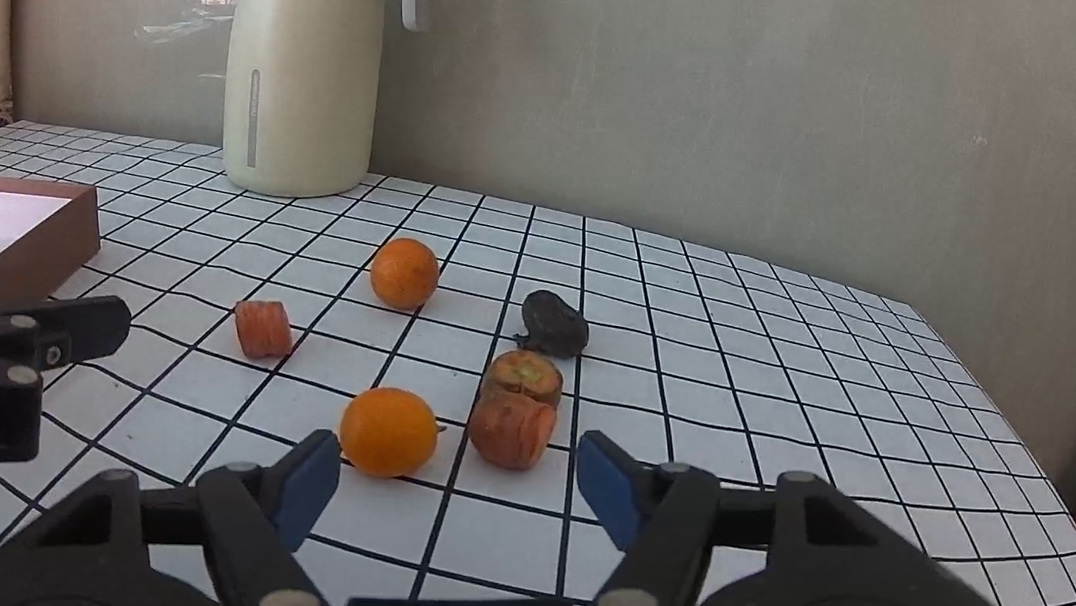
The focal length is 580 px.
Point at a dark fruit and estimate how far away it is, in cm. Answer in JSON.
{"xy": [554, 323], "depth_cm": 29.8}
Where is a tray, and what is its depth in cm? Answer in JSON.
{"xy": [14, 244], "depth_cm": 23.3}
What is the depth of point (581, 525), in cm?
20.6
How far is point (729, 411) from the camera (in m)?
0.28
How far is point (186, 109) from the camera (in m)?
0.58
